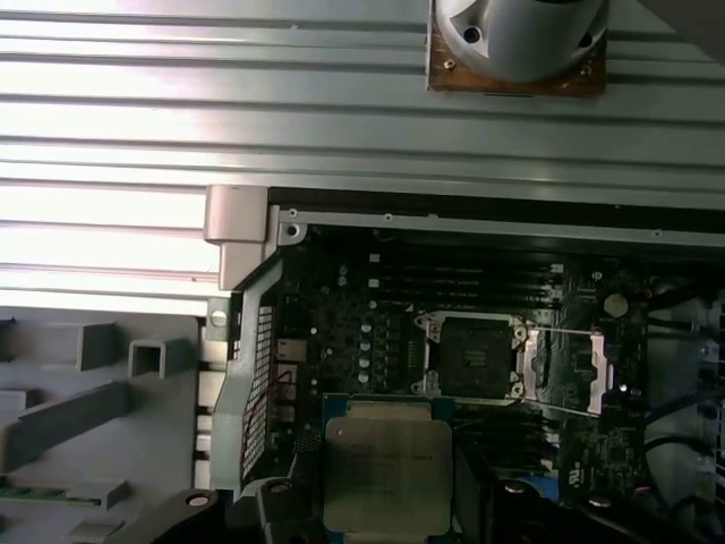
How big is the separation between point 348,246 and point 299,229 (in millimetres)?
137

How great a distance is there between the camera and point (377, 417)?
0.15 metres

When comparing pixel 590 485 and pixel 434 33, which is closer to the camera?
pixel 590 485

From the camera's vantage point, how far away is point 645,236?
22.7cm

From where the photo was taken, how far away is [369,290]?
1.232ft

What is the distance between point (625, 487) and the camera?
368 millimetres

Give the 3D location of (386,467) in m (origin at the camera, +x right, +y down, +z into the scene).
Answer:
(0.009, 0.063, 0.149)

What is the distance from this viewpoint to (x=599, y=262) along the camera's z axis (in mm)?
375

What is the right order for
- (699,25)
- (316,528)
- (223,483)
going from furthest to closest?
(699,25), (223,483), (316,528)

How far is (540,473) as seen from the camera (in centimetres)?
36.3

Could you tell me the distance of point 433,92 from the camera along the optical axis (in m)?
0.41

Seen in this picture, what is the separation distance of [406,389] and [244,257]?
199mm

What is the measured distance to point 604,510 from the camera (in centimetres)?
10.2

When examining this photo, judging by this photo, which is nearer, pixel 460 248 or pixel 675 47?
pixel 460 248

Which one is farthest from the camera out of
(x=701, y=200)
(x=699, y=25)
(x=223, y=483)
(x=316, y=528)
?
(x=701, y=200)

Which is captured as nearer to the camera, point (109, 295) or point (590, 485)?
point (590, 485)

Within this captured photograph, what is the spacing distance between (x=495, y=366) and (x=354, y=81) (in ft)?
0.93

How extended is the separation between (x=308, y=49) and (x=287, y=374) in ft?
0.97

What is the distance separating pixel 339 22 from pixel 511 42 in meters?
0.16

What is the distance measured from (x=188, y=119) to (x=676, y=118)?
0.45 m

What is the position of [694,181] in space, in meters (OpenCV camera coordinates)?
(0.301, -0.085, 0.399)

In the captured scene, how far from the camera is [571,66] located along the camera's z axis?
15.28 inches

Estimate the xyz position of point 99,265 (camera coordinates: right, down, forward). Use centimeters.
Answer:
(-24.2, -1.0, 41.3)
